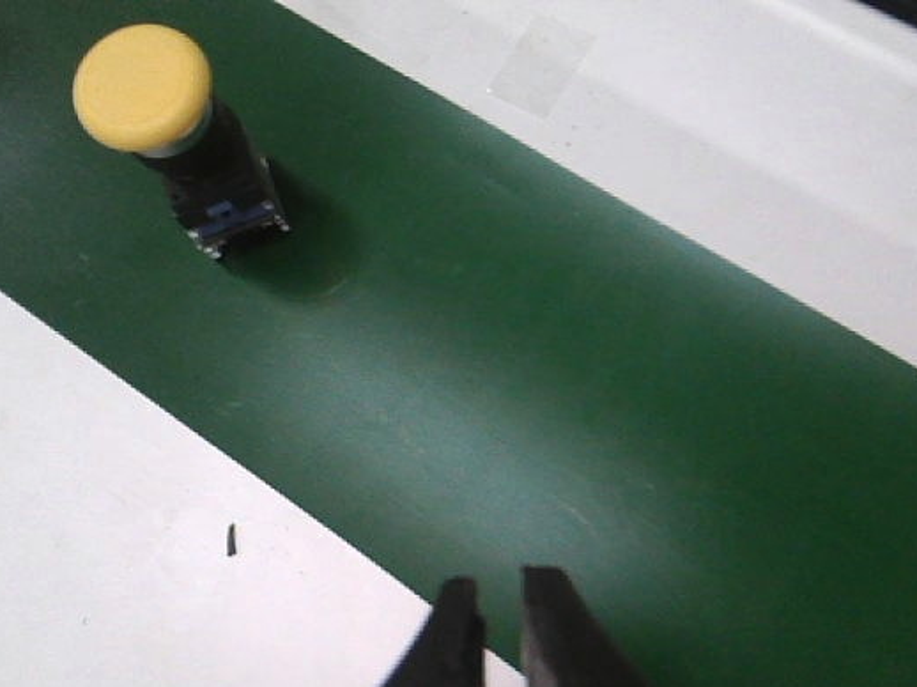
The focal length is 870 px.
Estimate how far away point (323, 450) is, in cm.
28.6
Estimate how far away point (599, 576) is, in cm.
26.8
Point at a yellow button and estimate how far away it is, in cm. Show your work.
Pixel: (140, 87)
Endpoints: (74, 104), (210, 70)
Size in the image = √((210 − 74)² + (104 − 70)²) = 140 px
Actual size ≈ 3.6 cm
Distance from the camera = focal length × actual size ÷ size in the image = 870 × 3.6 ÷ 140 = 22.4 cm
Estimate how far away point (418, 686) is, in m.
0.084
